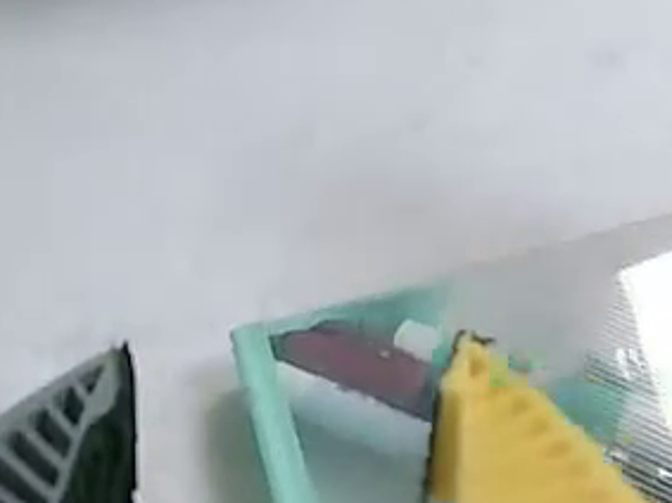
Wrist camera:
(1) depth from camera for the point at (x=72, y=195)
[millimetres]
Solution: 368 millimetres.
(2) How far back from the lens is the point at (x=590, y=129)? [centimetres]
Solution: 36 centimetres.
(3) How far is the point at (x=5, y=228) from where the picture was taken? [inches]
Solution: 14 inches.
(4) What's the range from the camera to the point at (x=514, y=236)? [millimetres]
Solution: 337 millimetres.
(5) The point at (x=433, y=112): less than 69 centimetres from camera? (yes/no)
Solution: Yes.
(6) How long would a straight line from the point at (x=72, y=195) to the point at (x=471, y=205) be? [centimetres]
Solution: 14 centimetres.
